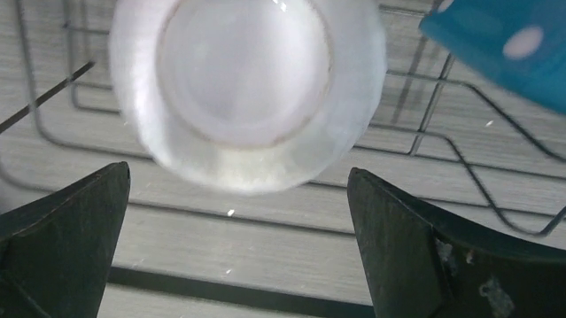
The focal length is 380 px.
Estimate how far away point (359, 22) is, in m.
0.13
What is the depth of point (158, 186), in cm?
26.8
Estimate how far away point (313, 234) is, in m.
0.28
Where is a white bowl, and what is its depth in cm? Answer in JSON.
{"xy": [250, 63], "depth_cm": 12.0}
